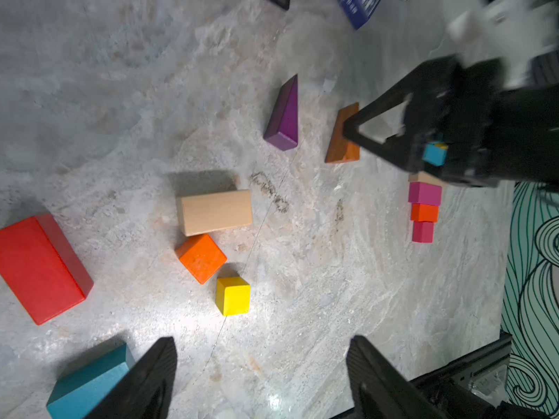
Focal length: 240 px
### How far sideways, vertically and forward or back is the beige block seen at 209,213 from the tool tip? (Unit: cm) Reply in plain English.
The TCP reaches the beige block seen at 209,213 after a tool-frame translation of 4.0 cm to the left, 0.3 cm up and 10.7 cm forward.

